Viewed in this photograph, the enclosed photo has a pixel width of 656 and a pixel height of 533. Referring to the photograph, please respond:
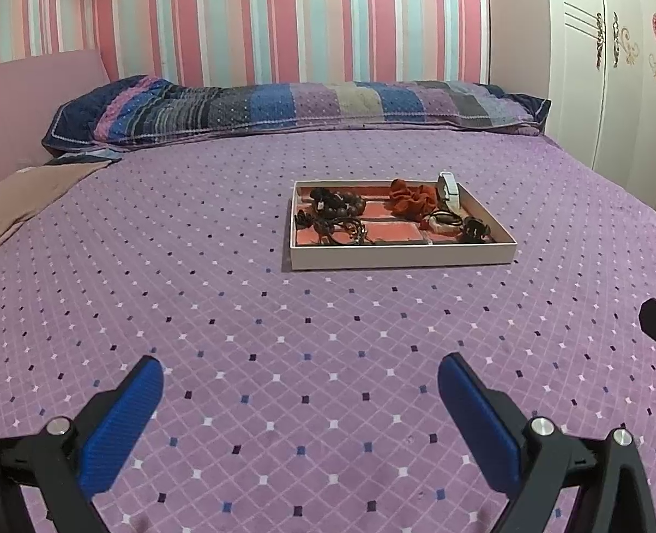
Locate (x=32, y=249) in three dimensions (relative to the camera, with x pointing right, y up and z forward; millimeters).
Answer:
(-606, 31, 493)

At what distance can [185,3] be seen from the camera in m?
1.29

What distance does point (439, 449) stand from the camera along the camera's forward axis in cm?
23.2

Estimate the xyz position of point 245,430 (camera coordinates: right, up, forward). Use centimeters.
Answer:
(-6.6, -13.7, 25.1)

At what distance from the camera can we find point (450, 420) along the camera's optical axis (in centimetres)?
25.4

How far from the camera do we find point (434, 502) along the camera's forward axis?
19.6 centimetres

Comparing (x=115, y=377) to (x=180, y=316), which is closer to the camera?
(x=115, y=377)

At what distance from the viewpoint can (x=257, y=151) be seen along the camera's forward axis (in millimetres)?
943

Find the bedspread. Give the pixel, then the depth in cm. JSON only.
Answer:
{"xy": [189, 336], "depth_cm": 33.5}

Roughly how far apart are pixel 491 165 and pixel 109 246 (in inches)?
37.53

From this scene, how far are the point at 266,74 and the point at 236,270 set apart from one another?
1.56m

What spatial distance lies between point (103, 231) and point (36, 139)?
0.98 m

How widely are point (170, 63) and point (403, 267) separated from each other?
1814mm

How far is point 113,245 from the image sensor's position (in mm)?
498

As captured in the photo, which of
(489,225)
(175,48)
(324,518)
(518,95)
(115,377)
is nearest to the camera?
(324,518)

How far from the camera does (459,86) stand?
143.0 centimetres

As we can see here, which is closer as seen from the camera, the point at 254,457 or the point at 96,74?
the point at 254,457

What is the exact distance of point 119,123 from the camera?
1099 millimetres
